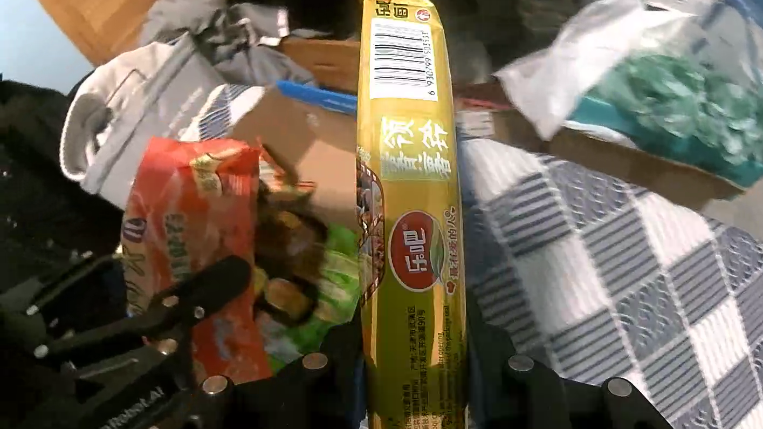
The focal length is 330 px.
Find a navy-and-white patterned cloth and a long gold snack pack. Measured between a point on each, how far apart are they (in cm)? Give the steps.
Navy-and-white patterned cloth: at (673, 287), depth ≈ 25.6 cm
Long gold snack pack: at (413, 202), depth ≈ 8.7 cm
Gap in the image plane ≈ 26.8 cm
Depth gap = 25.6 − 8.7 = 16.9 cm
Distance = √(gap in the image plane² + depth gap²) = √(26.8² + 16.9²) = 31.7 cm
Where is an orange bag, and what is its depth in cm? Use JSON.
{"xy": [189, 213], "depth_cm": 13.4}
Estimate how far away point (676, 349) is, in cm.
23.5
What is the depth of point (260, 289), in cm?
24.8
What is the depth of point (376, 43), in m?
0.093
